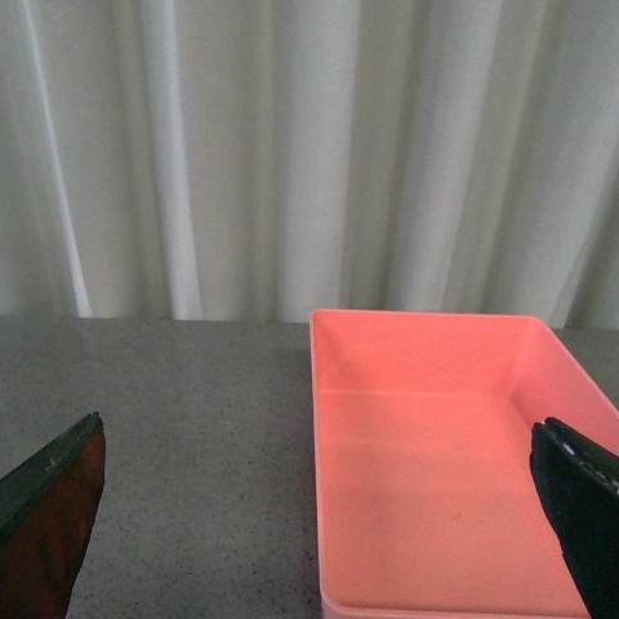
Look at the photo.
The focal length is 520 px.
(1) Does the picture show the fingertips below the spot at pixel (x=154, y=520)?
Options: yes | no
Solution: no
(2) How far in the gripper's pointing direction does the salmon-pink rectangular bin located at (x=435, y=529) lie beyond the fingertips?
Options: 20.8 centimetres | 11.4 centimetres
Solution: 20.8 centimetres
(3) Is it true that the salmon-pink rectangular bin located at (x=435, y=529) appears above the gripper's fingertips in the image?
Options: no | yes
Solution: no
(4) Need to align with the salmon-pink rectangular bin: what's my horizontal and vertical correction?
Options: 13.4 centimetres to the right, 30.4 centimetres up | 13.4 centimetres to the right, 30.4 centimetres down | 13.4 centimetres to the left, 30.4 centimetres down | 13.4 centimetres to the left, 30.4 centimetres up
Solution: 13.4 centimetres to the right, 30.4 centimetres down
